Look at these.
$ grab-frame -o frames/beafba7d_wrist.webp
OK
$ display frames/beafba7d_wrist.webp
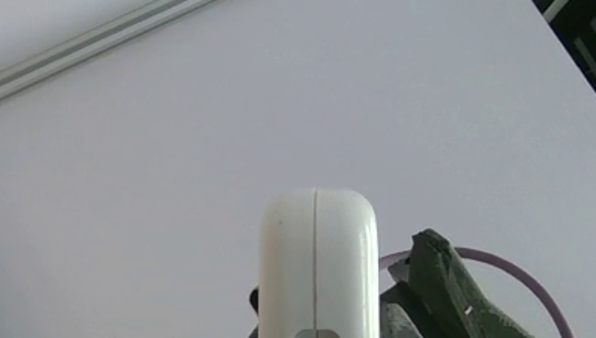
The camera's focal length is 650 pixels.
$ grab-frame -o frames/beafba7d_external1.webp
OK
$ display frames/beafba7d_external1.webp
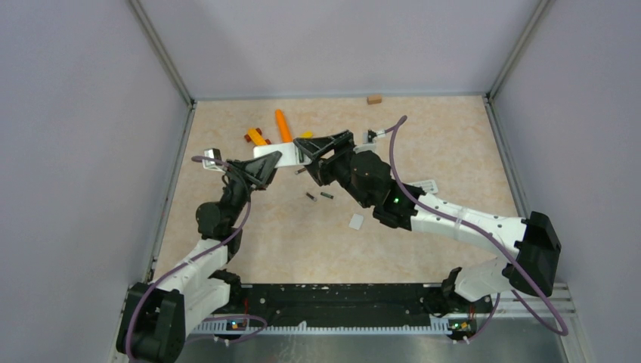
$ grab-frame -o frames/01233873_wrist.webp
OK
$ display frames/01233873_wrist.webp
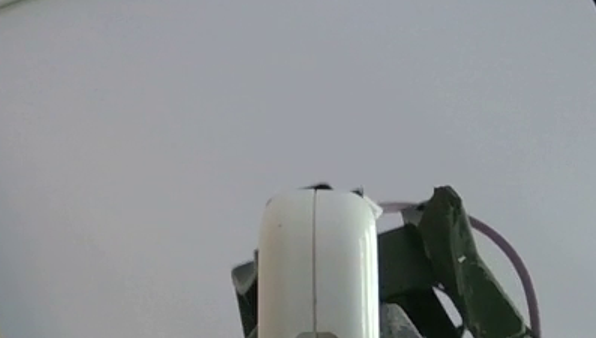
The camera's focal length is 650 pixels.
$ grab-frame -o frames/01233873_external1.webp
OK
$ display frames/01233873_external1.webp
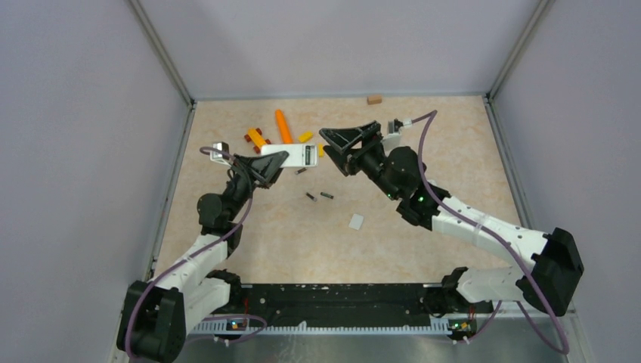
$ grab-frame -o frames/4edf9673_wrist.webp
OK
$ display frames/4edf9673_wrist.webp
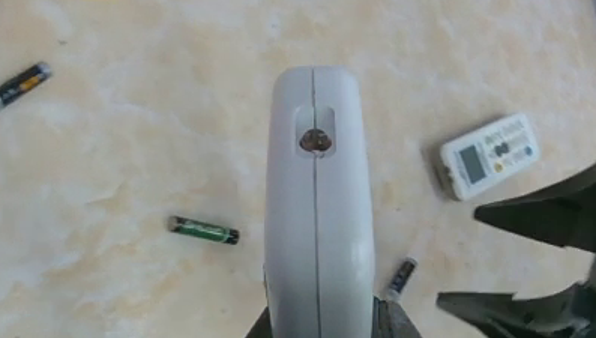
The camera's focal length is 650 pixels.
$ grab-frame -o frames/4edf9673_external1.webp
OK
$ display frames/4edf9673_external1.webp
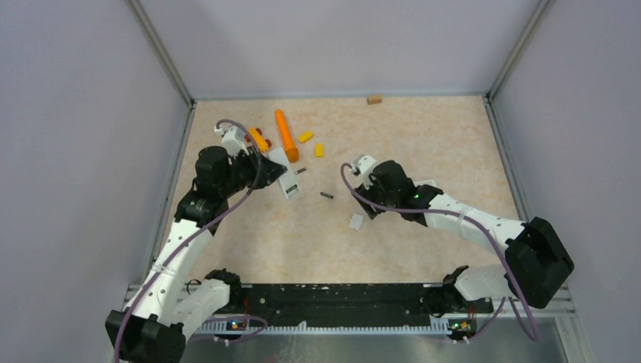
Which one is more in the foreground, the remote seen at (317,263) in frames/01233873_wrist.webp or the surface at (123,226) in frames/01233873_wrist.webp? the remote seen at (317,263) in frames/01233873_wrist.webp
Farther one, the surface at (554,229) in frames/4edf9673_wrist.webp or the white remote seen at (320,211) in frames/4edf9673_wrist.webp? the surface at (554,229) in frames/4edf9673_wrist.webp
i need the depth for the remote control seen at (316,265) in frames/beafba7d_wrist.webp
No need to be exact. 9 centimetres
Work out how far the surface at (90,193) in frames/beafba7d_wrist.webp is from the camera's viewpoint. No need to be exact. 92 centimetres
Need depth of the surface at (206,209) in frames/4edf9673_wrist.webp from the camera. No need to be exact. 41 centimetres
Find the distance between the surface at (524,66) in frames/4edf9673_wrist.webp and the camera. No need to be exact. 66 centimetres
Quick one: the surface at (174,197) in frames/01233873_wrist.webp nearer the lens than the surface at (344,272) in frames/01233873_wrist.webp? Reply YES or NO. NO
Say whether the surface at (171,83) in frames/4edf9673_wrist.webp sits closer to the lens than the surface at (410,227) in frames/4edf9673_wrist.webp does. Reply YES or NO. YES
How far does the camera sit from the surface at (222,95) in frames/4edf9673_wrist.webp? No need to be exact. 43 centimetres
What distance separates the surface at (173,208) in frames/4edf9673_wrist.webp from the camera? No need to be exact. 39 centimetres
